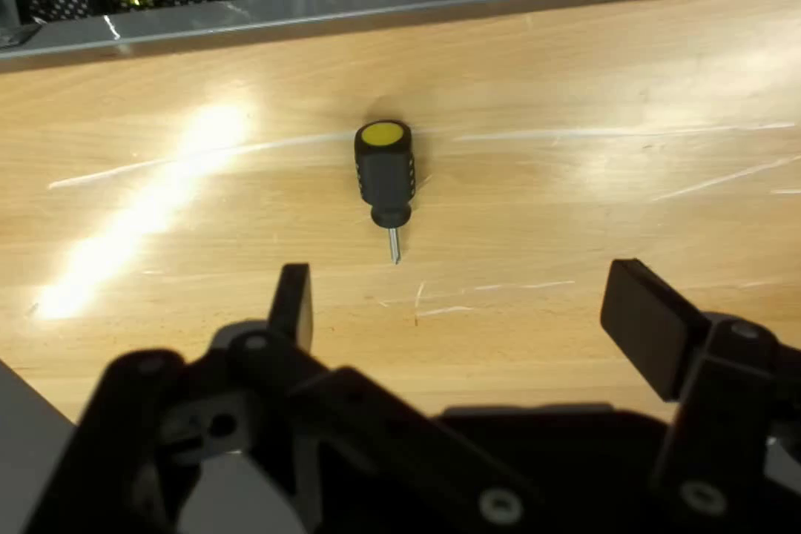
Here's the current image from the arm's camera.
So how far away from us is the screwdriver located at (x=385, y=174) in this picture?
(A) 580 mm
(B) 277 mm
(B) 277 mm
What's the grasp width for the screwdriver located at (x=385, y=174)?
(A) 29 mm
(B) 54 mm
(A) 29 mm
